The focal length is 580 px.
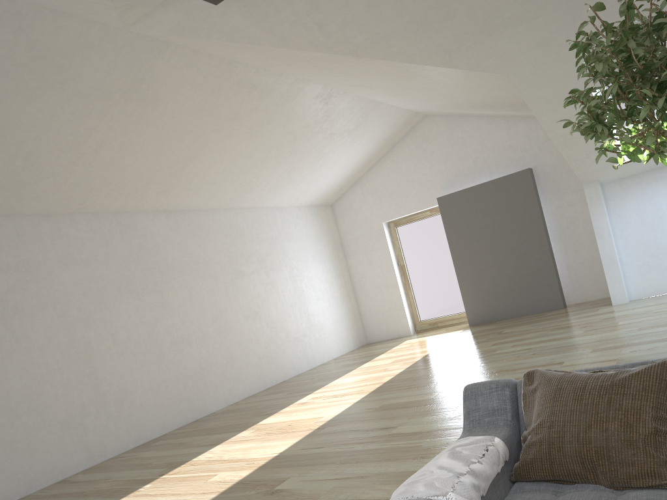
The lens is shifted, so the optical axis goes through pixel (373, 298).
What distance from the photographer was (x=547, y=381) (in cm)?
196

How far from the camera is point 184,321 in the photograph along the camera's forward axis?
7.61m

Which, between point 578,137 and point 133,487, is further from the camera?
point 578,137

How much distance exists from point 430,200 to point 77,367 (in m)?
6.22

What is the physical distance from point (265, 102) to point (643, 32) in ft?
17.9

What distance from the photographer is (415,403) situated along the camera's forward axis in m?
5.21

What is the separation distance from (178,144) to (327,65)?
79.8 inches

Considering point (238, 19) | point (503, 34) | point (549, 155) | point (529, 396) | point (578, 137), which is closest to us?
point (529, 396)

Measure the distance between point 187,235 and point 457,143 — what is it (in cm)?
470

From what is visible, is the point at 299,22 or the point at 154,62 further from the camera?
the point at 154,62

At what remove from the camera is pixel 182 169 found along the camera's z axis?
23.2 ft

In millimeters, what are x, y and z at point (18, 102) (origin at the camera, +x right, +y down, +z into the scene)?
(-2944, -1621, 4794)

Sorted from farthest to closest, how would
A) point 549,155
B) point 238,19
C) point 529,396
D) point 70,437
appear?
1. point 549,155
2. point 70,437
3. point 238,19
4. point 529,396

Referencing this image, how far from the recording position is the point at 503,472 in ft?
6.24

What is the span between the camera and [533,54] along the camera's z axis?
17.5 feet

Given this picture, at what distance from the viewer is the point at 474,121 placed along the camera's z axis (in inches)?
375

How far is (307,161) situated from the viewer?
29.1ft

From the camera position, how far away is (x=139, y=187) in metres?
6.88

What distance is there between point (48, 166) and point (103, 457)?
122 inches

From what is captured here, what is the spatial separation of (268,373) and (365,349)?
2140 millimetres

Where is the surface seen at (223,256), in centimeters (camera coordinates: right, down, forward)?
(-219, -61, 846)

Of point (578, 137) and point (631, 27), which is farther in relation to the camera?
point (578, 137)

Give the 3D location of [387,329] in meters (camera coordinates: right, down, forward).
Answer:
(0.27, 0.59, 10.97)
